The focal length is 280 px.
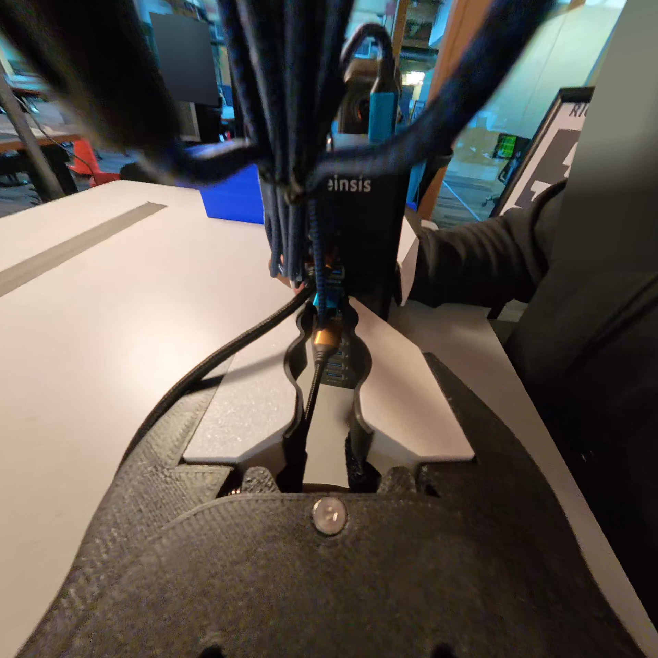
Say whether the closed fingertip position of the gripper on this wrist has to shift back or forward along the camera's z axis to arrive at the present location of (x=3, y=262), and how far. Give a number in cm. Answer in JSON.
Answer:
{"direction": "forward", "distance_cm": 20.1}

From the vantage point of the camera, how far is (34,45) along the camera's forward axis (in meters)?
0.038

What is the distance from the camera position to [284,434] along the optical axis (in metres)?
0.069

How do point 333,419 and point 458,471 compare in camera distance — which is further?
point 333,419

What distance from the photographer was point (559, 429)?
0.247 meters

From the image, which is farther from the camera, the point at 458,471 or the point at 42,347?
the point at 42,347

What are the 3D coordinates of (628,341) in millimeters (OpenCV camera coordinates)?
(223, 10, 205)

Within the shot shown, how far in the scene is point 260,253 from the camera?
446 millimetres

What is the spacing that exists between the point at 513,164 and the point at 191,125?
401.4 cm

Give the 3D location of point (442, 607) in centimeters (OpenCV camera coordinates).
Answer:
(1.7, 4.1, 4.1)

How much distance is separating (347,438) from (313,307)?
0.134m

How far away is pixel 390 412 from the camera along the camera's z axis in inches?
2.93

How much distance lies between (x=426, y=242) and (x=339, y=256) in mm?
236

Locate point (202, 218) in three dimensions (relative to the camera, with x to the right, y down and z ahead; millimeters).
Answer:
(-243, -211, 530)

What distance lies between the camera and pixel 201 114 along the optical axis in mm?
1693

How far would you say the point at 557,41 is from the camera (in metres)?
2.737

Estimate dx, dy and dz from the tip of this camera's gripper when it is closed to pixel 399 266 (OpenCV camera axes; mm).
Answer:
(41, -21, 9)

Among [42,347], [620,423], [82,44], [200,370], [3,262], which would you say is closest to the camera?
[82,44]

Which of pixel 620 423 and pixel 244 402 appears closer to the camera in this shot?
pixel 244 402

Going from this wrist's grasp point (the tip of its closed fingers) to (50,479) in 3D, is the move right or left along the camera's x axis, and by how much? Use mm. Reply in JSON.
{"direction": "left", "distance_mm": 178}

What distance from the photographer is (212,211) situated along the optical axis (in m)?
0.531

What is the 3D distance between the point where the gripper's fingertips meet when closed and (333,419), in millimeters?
119

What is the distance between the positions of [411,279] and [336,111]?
4.43 inches

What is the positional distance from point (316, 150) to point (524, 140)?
15.185ft

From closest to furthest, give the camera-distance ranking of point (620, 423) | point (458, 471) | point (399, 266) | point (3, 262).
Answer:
point (458, 471), point (399, 266), point (620, 423), point (3, 262)

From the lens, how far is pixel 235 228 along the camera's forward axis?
51.1 centimetres

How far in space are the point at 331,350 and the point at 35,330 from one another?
321 mm
